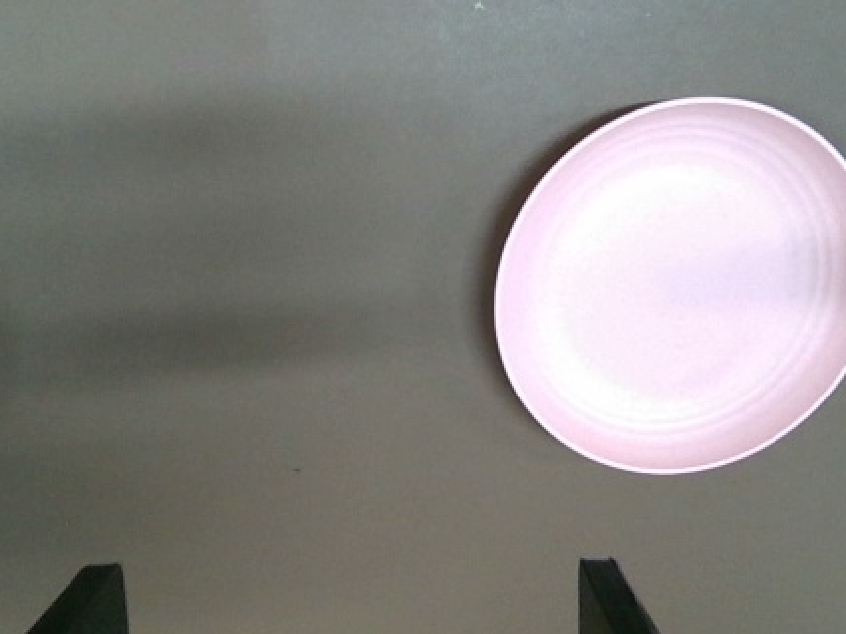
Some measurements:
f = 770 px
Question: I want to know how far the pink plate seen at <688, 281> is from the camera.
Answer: 40.6 centimetres

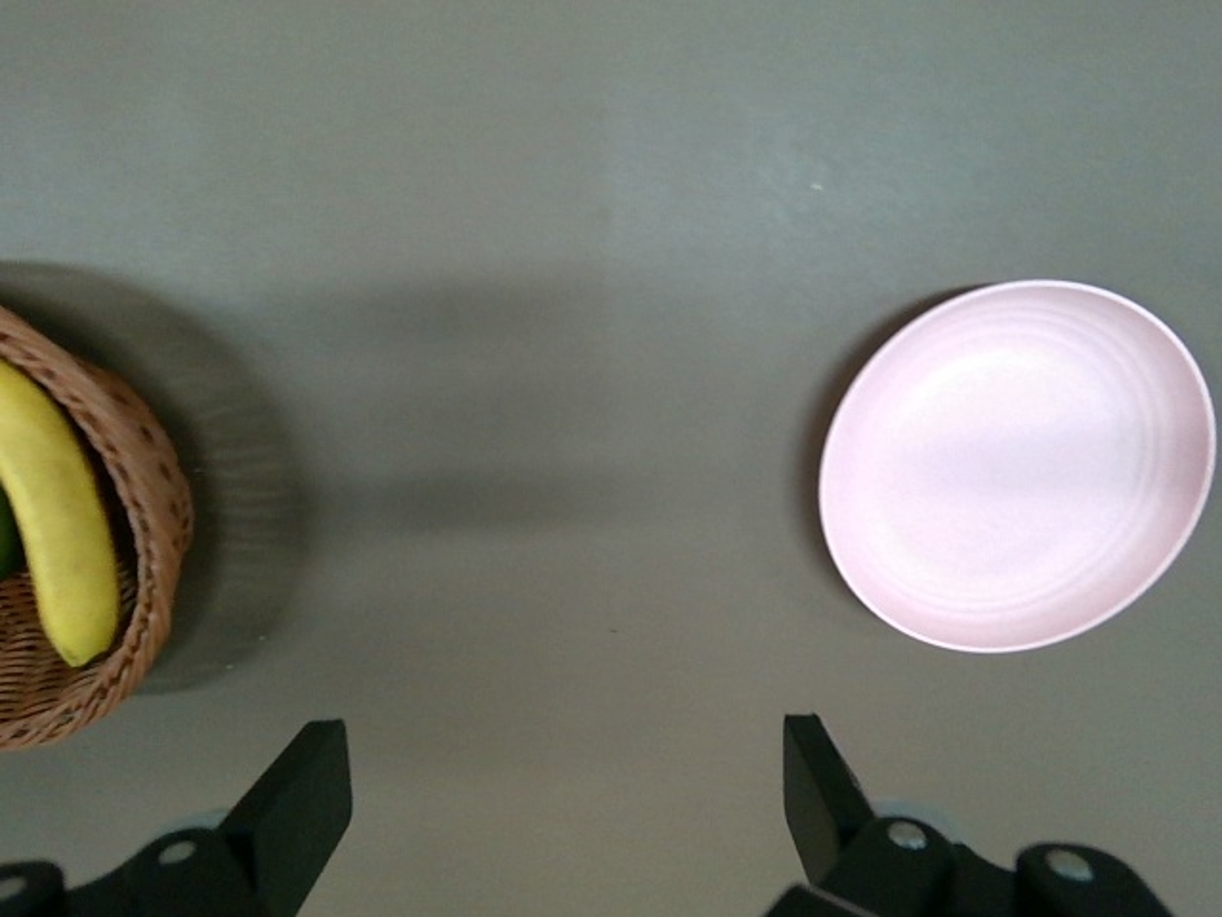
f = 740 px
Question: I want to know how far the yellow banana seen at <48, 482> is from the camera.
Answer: 35.2 centimetres

